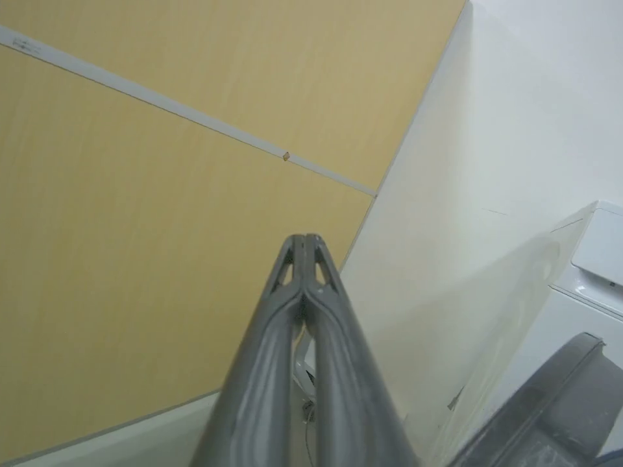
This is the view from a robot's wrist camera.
At what distance from the camera does the yellow wall panel seen at x=93, y=227 appear? Reply in plain English.

I'd estimate 17.3 inches.

Looking from the camera, how much further away is point x=439, y=30 than point x=121, y=237? Reply in plain English.

About 16.3 inches further away.

Say which is nearer to the lens: point x=270, y=111 or point x=488, y=64. Reply in plain English.

Going with point x=270, y=111.

What's the camera depth reading for point x=574, y=151? Reply in plain English.

31.2 inches.

